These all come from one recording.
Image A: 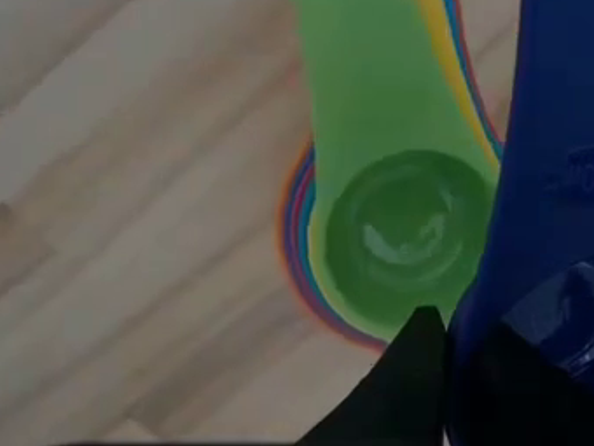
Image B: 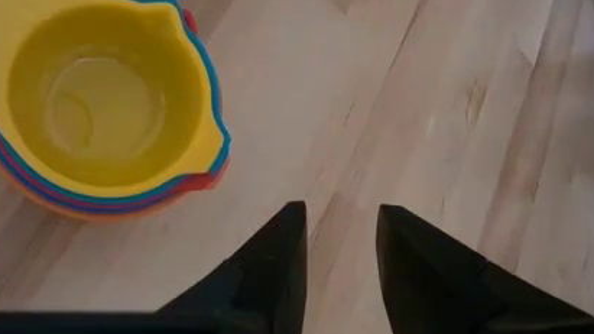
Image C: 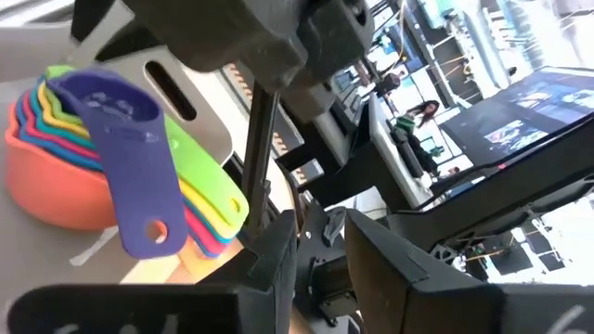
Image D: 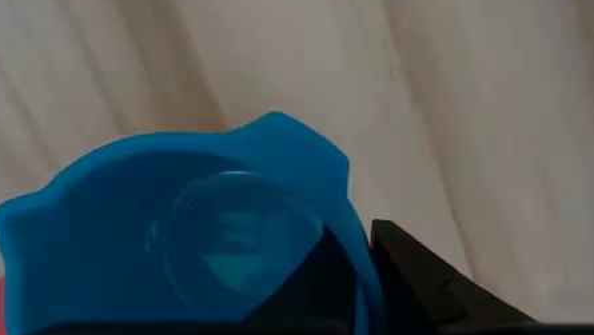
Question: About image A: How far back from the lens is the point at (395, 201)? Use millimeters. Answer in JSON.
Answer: {"answer_mm": 200}

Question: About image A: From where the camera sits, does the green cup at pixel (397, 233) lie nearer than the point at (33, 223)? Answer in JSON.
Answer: {"answer": true}

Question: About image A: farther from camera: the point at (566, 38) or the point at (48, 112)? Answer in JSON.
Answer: {"answer": "point at (48, 112)"}

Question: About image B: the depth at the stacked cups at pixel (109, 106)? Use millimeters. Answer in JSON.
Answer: {"answer_mm": 175}

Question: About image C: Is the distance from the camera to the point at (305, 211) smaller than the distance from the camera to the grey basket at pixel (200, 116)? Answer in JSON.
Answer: {"answer": false}

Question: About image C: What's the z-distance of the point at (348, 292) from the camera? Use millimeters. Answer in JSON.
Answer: {"answer_mm": 346}

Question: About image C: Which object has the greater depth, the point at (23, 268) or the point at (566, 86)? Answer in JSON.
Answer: {"answer": "point at (566, 86)"}

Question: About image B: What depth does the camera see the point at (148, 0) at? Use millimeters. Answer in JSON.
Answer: {"answer_mm": 160}

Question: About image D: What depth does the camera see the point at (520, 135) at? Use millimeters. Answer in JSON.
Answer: {"answer_mm": 275}

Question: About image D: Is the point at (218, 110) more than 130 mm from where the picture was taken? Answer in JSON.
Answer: {"answer": true}

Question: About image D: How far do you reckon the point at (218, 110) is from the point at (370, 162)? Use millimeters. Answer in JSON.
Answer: {"answer_mm": 94}

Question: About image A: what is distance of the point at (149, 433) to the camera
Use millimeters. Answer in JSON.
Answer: {"answer_mm": 256}

